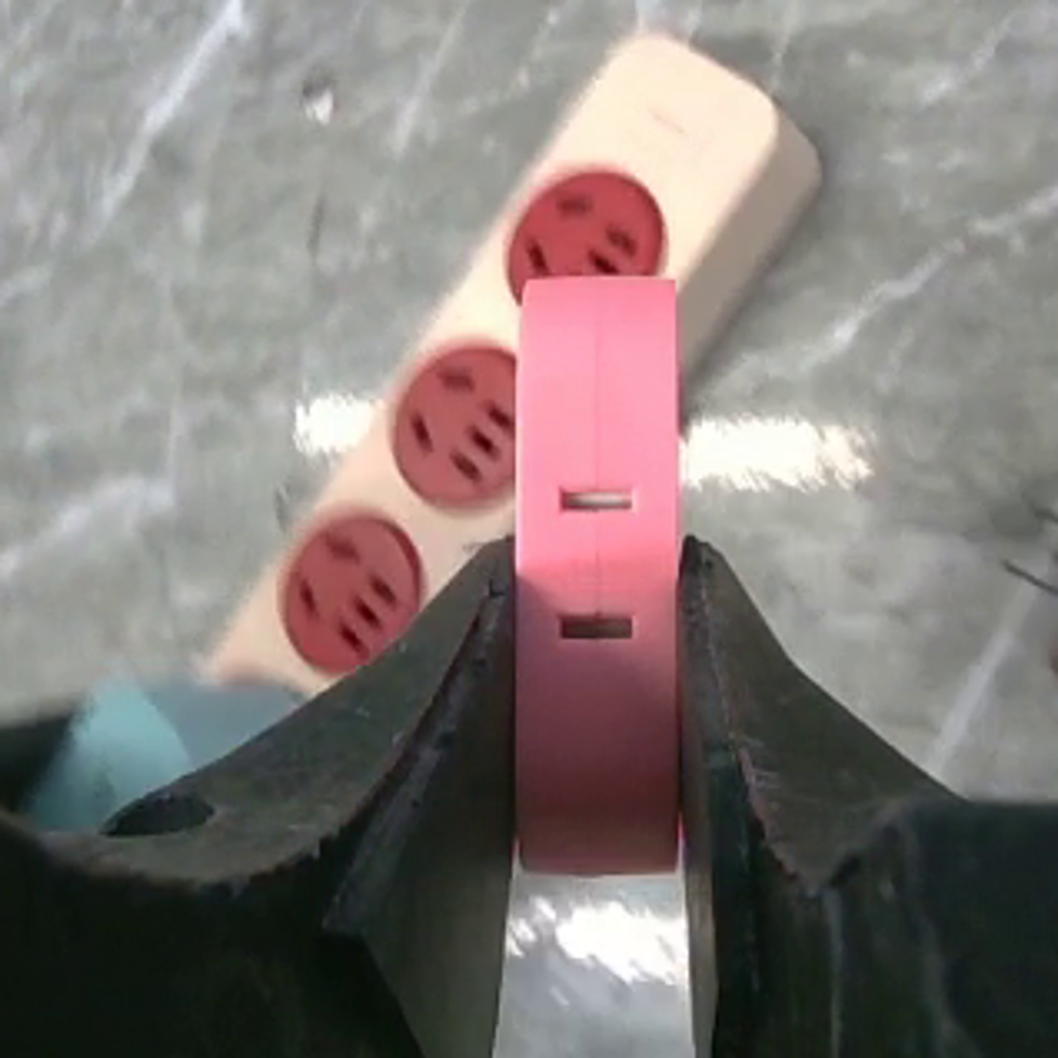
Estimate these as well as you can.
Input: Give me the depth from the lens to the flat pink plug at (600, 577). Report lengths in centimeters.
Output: 13.0 cm.
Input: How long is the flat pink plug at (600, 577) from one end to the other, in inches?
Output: 2.4 in.
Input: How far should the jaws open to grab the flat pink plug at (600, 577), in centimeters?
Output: 1.6 cm.
